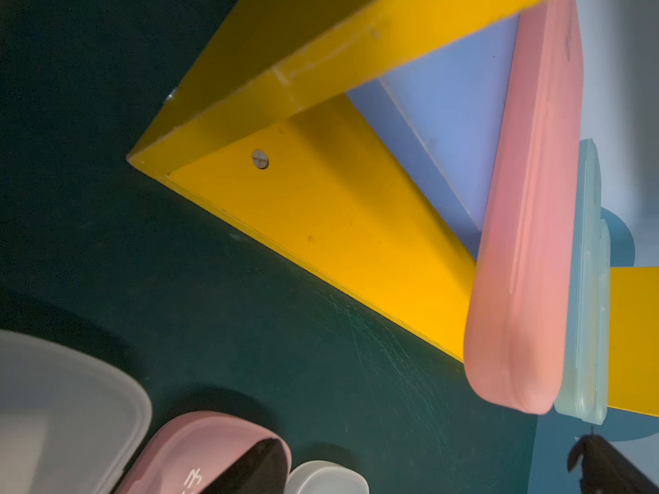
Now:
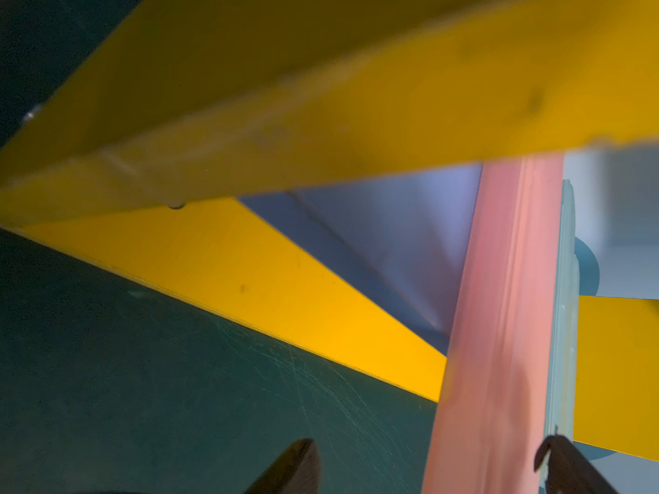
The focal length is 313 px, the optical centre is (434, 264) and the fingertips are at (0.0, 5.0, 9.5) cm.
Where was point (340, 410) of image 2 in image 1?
[387, 358]
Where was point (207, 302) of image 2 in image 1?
[286, 247]
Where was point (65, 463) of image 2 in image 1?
[193, 358]
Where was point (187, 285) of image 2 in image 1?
[271, 230]
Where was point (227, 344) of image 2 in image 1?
[298, 285]
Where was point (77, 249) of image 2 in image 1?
[200, 194]
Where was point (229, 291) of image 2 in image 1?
[301, 239]
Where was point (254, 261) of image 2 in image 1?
[317, 210]
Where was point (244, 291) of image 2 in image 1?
[311, 241]
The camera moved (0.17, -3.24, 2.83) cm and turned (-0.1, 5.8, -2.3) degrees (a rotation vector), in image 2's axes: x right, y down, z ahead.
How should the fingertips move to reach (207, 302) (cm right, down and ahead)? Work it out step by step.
Match in image 1: (286, 247)
Lens distortion: small
With the camera's turn undone = (286, 247) rotated by (0.1, -5.8, 2.3) degrees = (246, 239)
Shift in y = 239 - 302 = -63 px
Pixels from centre = 239 - 264 = -25 px
Depth = (focal length * move down - pixels from centre * move ahead) / shift = (313 * (-3.24) - (-25) * 2.83) / (-63) = (-1014.12 - (-70.75)) / (-63) = -943.37 / (-63) = 15.0 cm
Right of the camera = (x - centre x) * depth / focal length = (207 - 434) * 15.0 / 313 = -10.9 cm
Down from the camera = (y - centre y) * depth / focal length = (302 - 264) * 15.0 / 313 = 1.8 cm
From the fingertips = (right, down, depth) - fingertips = (-10.9, 1.8, 15.0) - (0.0, 5.0, 9.5) = (-10.9, -3.2, 5.5) cm
If I closed now, would that point be between the fingertips? no
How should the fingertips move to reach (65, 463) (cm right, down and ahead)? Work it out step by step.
Match in image 1: (193, 358)
Lens distortion: small
With the camera's turn undone = (193, 358) rotated by (0.1, -5.8, 2.3) degrees = (134, 355)
Shift in y = 355 - 463 = -108 px
Pixels from centre = 355 - 264 = 91 px
Depth = (focal length * move down - pixels from centre * move ahead) / shift = (313 * (-3.24) - 91 * 2.83) / (-108) = (-1014.12 - 257.53) / (-108) = -1271.65 / (-108) = 11.8 cm
Right of the camera ~ -14.1 cm
Down from the camera ~ 7.0 cm
From the fingertips = (right, down, depth) - fingertips = (-14.1, 7.0, 11.8) - (0.0, 5.0, 9.5) = (-14.1, 2.0, 2.3) cm
If I closed now, would that point be between the fingertips? no
